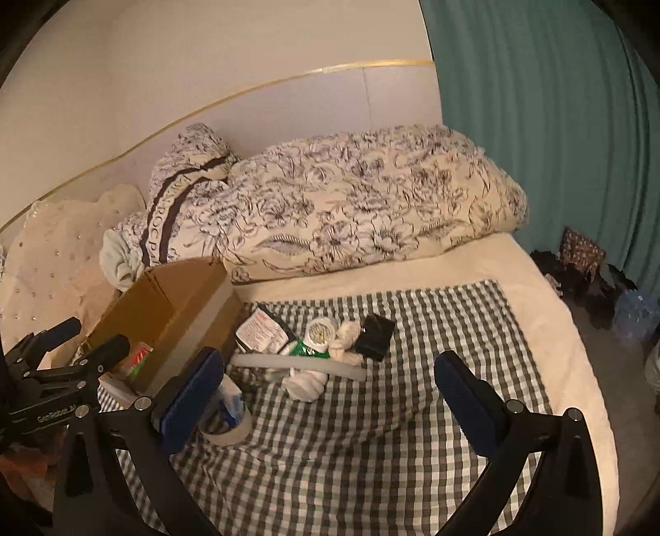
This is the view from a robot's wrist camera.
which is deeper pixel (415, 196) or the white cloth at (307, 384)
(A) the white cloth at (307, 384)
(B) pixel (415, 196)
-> (B)
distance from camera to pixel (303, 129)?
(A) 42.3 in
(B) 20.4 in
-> (A)
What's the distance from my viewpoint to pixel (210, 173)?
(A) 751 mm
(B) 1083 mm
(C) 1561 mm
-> (A)
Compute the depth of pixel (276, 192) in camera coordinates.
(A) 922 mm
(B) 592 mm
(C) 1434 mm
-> (B)
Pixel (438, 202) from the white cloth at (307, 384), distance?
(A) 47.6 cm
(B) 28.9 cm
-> (A)
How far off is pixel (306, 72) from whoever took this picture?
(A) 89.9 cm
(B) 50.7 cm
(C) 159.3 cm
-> (A)
